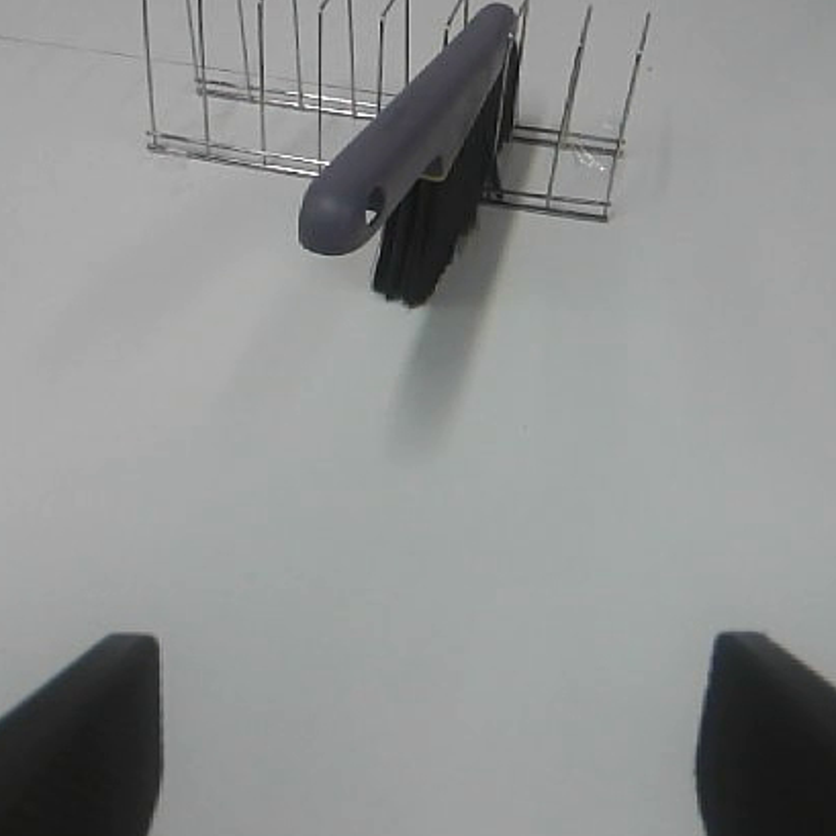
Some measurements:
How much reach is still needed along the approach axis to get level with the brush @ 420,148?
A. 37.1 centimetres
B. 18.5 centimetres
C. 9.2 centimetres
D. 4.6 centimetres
A.
